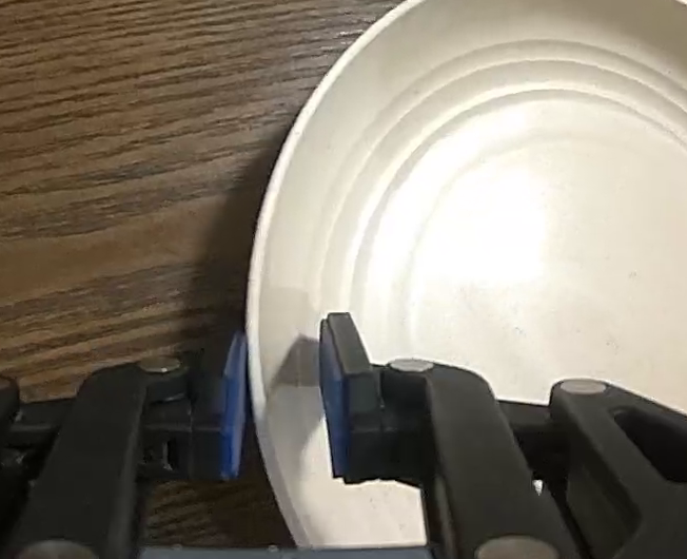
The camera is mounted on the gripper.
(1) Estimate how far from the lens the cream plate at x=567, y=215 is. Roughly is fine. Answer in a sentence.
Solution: The depth of the cream plate at x=567, y=215 is 21 centimeters.
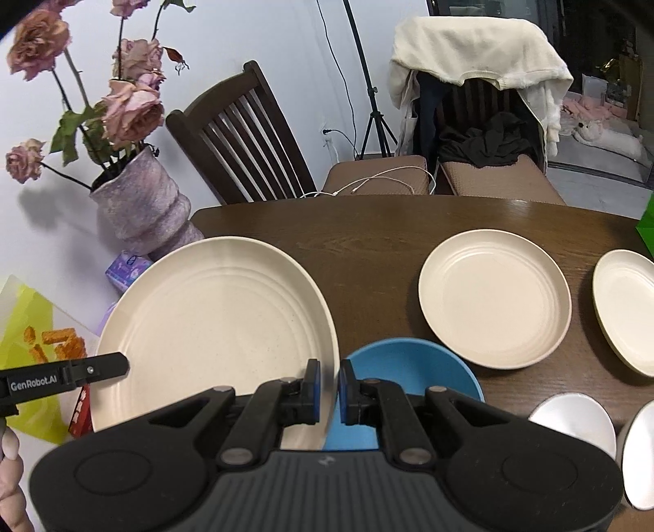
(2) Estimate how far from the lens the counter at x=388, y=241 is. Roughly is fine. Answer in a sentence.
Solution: The depth of the counter at x=388, y=241 is 45 centimeters.
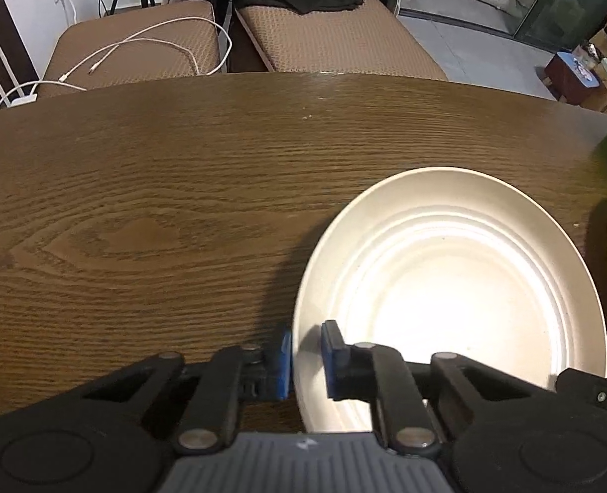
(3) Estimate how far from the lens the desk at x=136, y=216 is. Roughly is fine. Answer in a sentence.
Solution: The depth of the desk at x=136, y=216 is 19 centimeters.
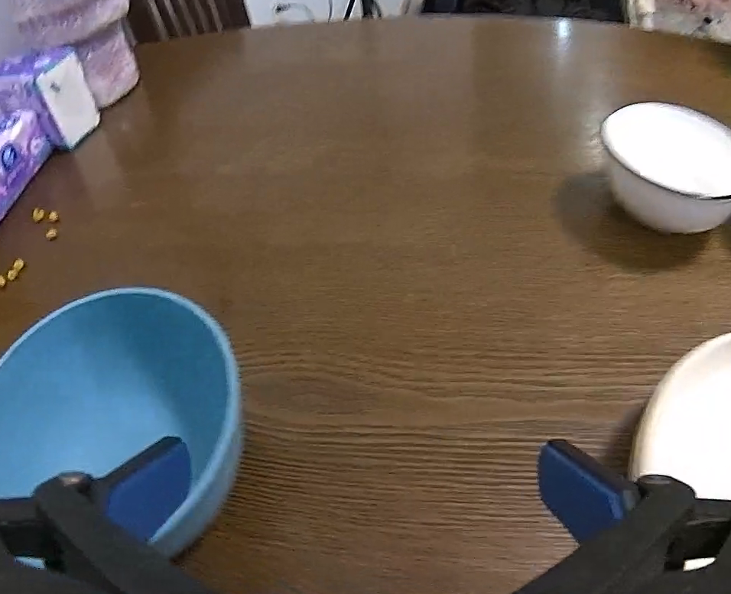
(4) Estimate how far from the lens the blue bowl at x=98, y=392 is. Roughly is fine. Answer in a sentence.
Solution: The depth of the blue bowl at x=98, y=392 is 30 centimeters.
